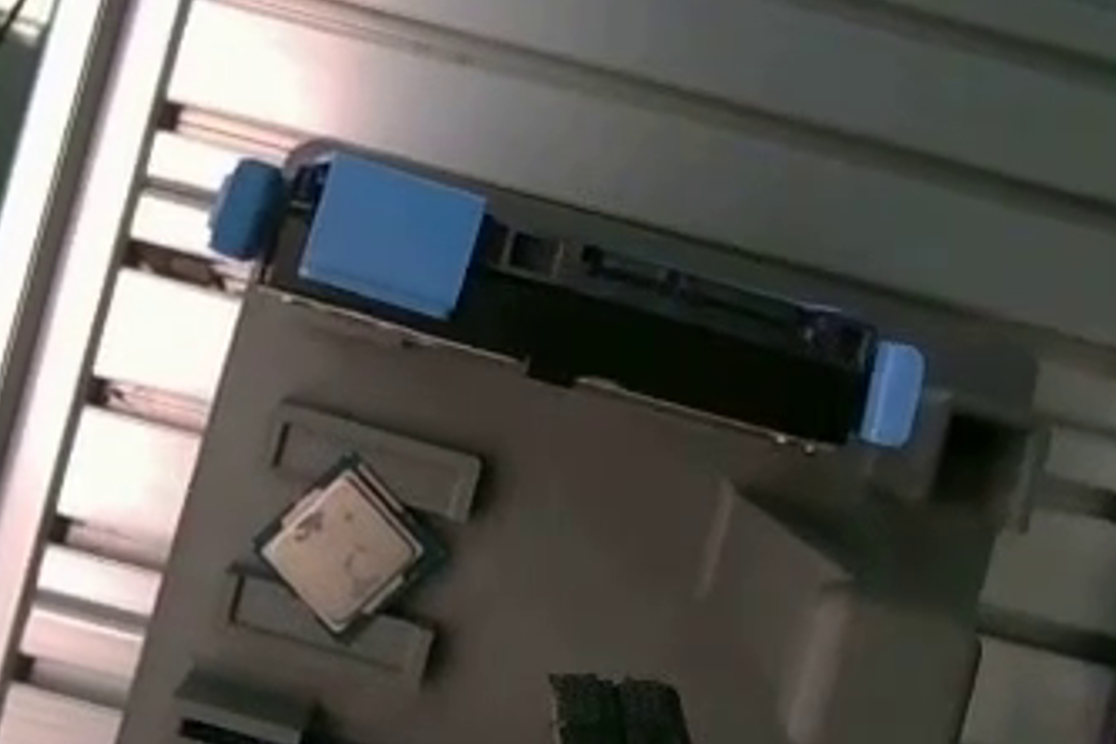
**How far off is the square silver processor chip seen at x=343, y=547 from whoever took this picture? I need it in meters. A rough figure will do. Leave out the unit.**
0.35

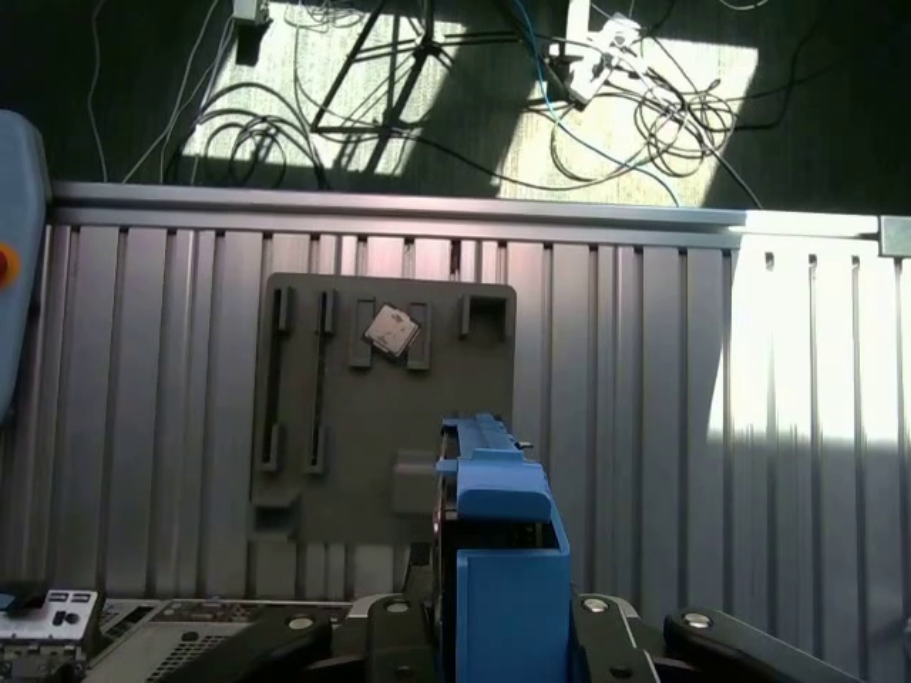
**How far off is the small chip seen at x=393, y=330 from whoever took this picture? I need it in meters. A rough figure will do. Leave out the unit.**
0.45

